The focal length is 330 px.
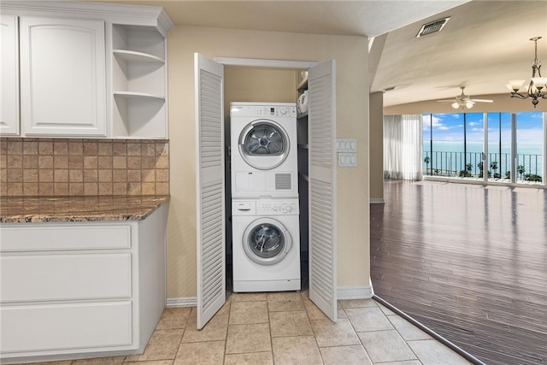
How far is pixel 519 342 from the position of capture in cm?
227

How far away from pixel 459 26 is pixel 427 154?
9470mm

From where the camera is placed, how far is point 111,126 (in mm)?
2467

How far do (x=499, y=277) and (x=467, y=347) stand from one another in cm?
156

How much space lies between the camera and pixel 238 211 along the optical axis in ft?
10.1

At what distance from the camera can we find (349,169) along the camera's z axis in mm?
3004

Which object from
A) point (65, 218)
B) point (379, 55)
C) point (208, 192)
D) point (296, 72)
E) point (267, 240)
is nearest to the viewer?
point (65, 218)

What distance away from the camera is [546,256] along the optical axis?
3.96 metres

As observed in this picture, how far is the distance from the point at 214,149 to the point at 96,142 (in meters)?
1.00

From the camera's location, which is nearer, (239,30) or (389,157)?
(239,30)

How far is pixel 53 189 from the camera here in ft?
8.93

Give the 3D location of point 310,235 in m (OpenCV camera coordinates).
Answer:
(0.34, 0.48, 3.01)

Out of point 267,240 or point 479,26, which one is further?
point 479,26

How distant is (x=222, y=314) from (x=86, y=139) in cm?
182

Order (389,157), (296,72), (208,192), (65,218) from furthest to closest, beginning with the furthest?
(389,157) > (296,72) > (208,192) > (65,218)

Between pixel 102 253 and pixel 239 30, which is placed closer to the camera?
pixel 102 253

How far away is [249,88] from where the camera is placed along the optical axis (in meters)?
3.94

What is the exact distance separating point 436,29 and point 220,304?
398cm

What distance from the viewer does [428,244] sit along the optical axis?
450cm

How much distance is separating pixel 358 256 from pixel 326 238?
0.56 metres

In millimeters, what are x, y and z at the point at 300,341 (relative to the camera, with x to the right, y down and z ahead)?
(186, 1100, 2301)

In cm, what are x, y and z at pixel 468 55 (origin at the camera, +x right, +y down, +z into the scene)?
(321, -208, 546)

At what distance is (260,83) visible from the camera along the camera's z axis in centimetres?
394
